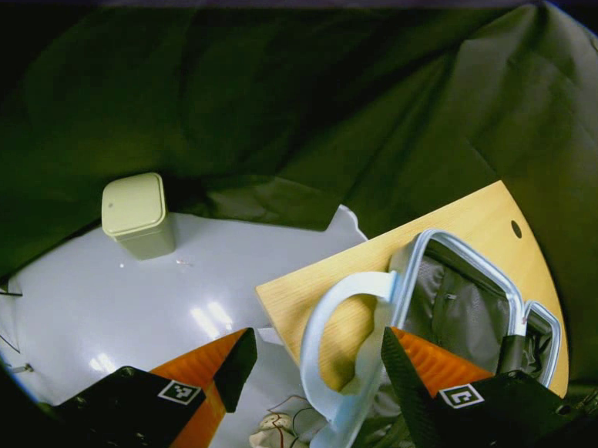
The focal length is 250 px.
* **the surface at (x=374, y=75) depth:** 48.4 cm
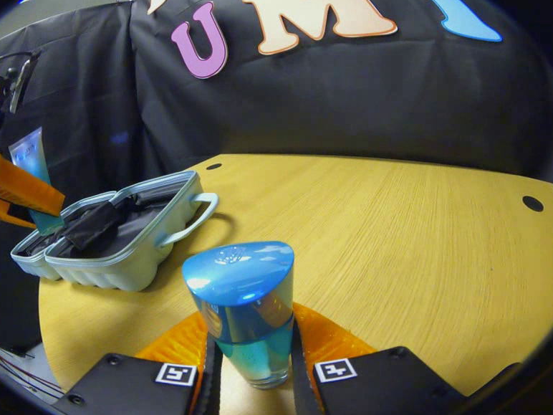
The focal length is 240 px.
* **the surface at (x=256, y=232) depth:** 35.8 cm
